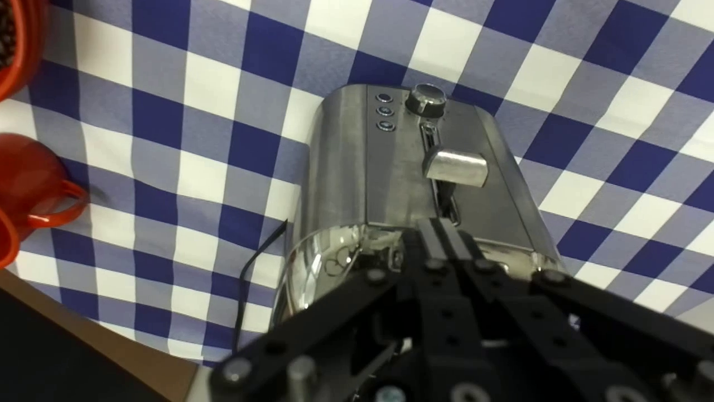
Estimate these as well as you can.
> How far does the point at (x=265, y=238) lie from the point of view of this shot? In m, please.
~0.417 m
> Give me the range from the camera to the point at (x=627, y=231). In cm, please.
~40.5 cm
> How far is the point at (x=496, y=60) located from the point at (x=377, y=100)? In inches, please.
~4.1 in
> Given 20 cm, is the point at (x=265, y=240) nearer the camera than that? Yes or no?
no
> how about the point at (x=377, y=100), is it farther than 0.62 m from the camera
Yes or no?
no
